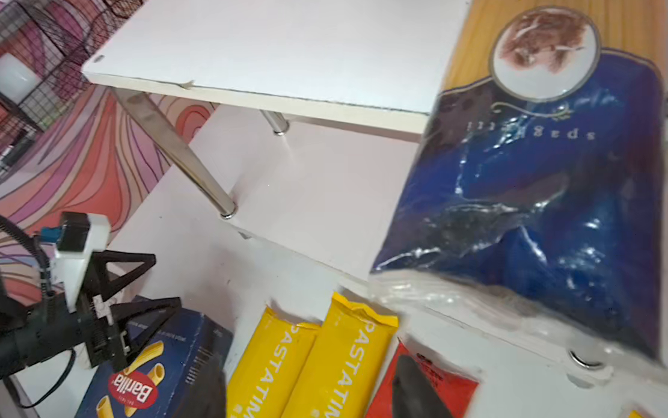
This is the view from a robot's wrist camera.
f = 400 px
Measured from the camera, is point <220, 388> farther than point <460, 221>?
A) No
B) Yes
A) No
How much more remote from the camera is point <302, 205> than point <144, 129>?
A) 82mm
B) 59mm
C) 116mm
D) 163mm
C) 116mm
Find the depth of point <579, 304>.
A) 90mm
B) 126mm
B) 126mm
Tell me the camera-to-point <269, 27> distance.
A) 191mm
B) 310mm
B) 310mm
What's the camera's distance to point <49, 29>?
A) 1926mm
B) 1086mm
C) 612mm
C) 612mm
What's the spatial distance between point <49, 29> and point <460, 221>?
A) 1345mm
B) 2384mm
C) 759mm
C) 759mm
